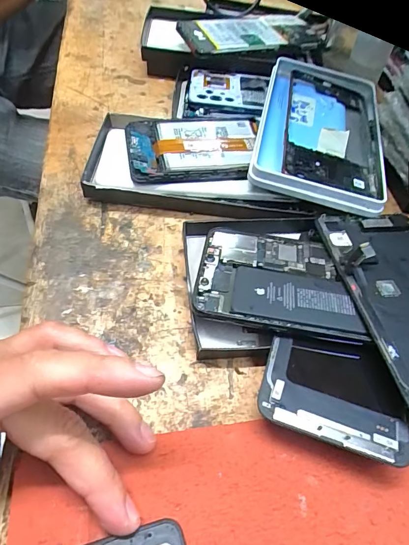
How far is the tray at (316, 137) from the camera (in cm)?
31.4
